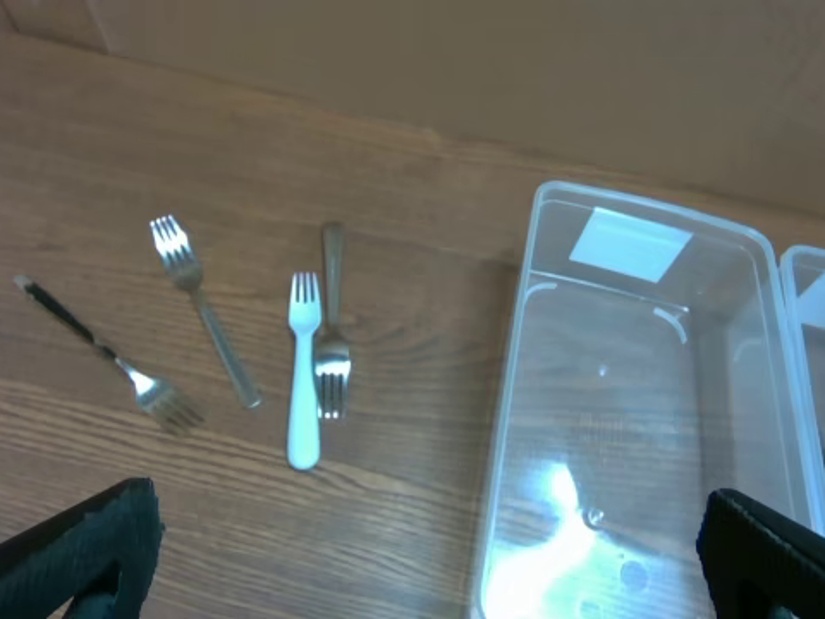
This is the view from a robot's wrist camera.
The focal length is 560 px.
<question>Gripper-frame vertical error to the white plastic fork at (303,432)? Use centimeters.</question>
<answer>The up/down move of the end effector in its own frame that lines it up with the white plastic fork at (303,432) is 17.7cm down.</answer>
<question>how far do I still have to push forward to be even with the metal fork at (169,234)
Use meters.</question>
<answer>Only counting the approach direction, the metal fork at (169,234) is forward of the fingertip plane by 0.373m.</answer>
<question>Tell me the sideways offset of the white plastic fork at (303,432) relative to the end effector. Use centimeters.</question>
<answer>Laterally, the white plastic fork at (303,432) lies away from the gripper tips by 9.1cm left.</answer>
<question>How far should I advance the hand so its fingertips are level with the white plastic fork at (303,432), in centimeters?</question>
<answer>Projected onto the approach axis, the distance from the fingertips to the white plastic fork at (303,432) comes to 24.4cm.</answer>
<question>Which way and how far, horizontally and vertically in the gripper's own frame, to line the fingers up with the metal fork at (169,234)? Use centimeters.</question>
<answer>The sideways and vertical offset from the gripper's axis to the metal fork at (169,234) is 22.0cm left and 7.4cm down.</answer>
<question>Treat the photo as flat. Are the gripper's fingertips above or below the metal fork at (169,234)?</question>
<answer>In the photo, the gripper's fingertips are below the metal fork at (169,234).</answer>
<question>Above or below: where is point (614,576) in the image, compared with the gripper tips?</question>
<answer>In the image, point (614,576) is below the gripper tips.</answer>
